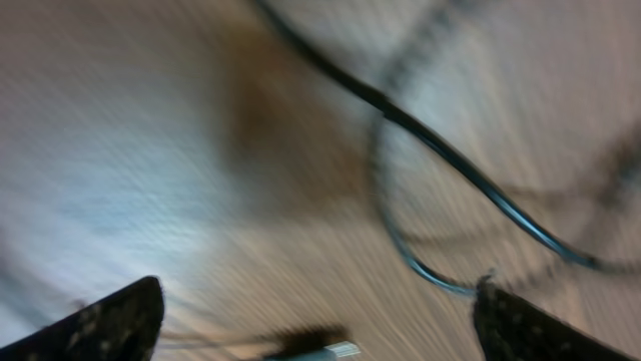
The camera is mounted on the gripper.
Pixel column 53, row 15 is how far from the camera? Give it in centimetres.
It's roughly 9.8cm from the lens.
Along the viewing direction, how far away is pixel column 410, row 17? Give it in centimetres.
About 11.1cm from the camera.
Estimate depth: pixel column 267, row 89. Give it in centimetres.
Around 11.6cm.
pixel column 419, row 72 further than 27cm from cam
no
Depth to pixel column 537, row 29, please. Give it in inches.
4.7in, roughly.
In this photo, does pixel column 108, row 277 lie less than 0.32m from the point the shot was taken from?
yes
